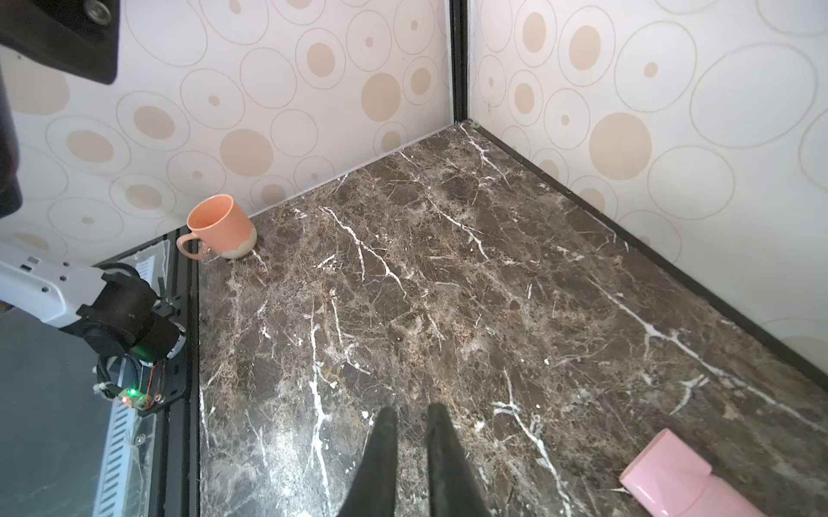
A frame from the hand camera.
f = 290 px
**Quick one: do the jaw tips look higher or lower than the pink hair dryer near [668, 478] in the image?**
higher

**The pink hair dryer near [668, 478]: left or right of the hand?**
right

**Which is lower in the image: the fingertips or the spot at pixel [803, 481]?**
the spot at pixel [803, 481]

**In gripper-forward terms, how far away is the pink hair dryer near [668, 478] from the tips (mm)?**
around 97 mm

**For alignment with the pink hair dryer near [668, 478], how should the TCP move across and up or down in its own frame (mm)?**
242 mm to the right, then 210 mm down

